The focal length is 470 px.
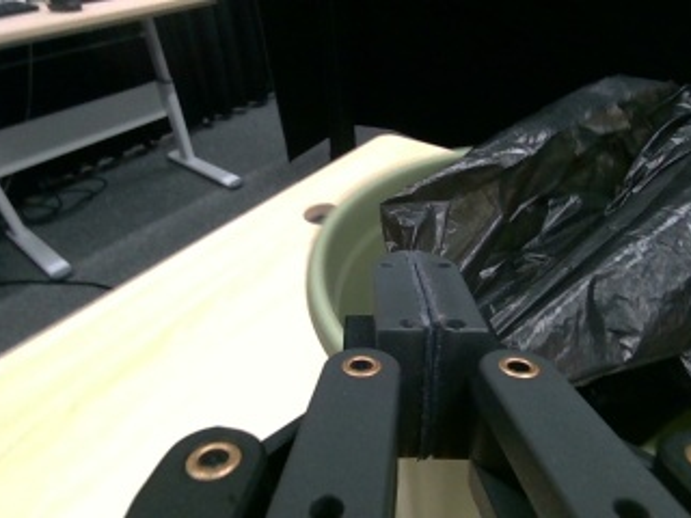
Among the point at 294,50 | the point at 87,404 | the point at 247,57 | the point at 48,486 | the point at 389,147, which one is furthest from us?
the point at 247,57

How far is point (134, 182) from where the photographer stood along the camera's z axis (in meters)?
2.167

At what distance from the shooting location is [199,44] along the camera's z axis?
7.905 ft

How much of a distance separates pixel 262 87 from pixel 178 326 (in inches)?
101.16

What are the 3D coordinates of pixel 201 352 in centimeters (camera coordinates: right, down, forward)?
(-13.3, 8.8, 44.4)

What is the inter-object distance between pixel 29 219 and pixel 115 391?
6.318 feet

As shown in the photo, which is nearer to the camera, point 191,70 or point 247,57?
point 191,70

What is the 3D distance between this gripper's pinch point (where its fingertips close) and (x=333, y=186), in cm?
56.7

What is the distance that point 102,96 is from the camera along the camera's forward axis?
81.11 inches

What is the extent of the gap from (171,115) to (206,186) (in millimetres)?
364

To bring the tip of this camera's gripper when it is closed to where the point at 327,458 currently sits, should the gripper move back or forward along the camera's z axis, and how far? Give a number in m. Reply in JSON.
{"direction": "back", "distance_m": 0.058}

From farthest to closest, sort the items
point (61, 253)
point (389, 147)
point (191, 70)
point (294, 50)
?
point (191, 70)
point (61, 253)
point (294, 50)
point (389, 147)

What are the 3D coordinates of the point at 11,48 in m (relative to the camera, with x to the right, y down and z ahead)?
(-1.226, -0.776, 1.780)

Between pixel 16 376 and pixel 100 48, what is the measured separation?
195.2 centimetres

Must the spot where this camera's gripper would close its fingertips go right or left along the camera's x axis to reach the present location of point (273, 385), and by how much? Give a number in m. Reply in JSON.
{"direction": "left", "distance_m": 0.078}

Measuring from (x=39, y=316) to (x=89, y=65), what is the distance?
1076 millimetres

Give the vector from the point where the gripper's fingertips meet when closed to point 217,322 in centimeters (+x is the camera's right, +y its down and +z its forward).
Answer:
(-14.3, 5.6, 36.1)

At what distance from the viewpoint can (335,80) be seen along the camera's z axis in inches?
68.26

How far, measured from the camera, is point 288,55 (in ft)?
5.200

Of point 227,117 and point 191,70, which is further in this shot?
point 227,117

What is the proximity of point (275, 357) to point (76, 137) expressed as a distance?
1902 mm

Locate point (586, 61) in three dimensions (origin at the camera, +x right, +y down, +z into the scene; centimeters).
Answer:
(65.9, -54.1, 124.4)

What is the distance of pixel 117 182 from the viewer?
2179 millimetres

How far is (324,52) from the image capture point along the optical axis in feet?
5.479

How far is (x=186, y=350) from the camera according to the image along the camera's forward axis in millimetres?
449

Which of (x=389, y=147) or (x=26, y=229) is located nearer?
(x=389, y=147)

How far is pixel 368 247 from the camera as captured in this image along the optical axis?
0.912 ft
